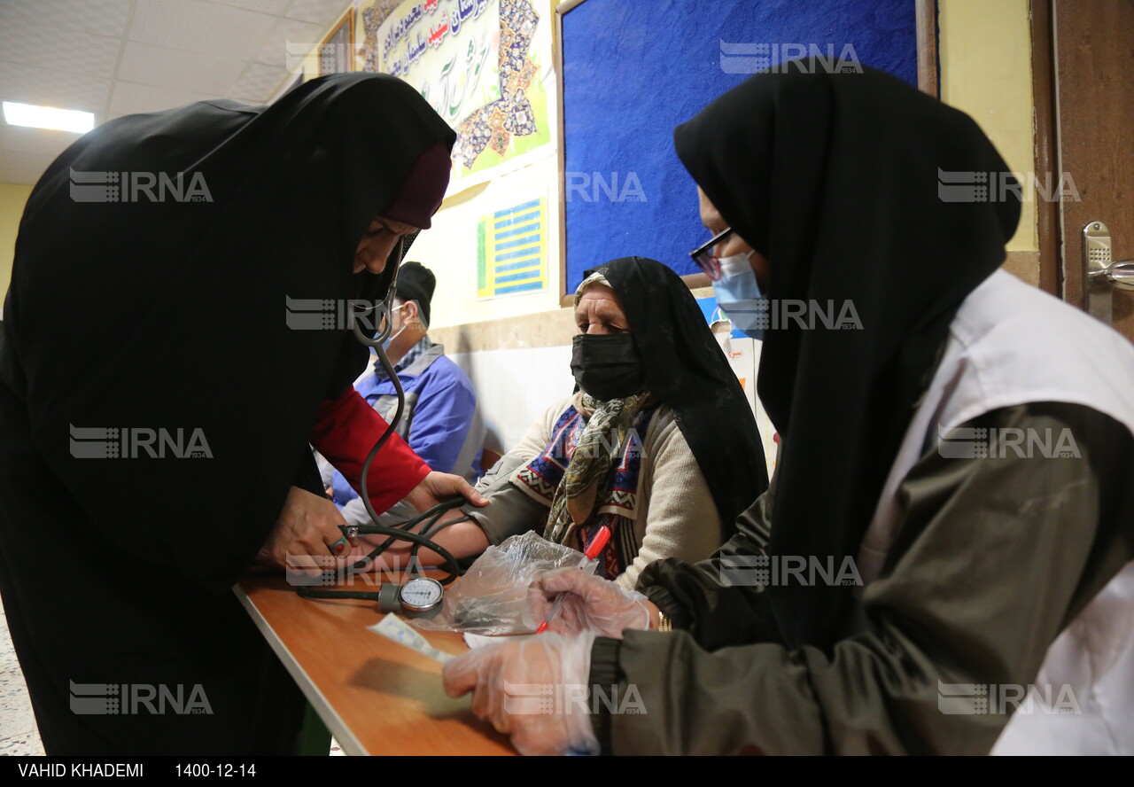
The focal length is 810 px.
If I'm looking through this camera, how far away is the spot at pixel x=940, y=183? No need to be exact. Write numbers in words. seven hundred seventy-six millimetres
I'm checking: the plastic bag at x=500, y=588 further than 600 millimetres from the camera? yes
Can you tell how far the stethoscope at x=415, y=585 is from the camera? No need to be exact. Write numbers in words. one thousand fourteen millimetres
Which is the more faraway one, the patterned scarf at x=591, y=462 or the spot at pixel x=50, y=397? the patterned scarf at x=591, y=462
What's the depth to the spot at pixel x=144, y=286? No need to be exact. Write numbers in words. nine hundred seventeen millimetres
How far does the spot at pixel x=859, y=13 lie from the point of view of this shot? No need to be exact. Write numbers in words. one thousand four hundred seventy-one millimetres
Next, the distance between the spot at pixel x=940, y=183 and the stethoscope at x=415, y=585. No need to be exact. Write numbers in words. seven hundred forty-six millimetres
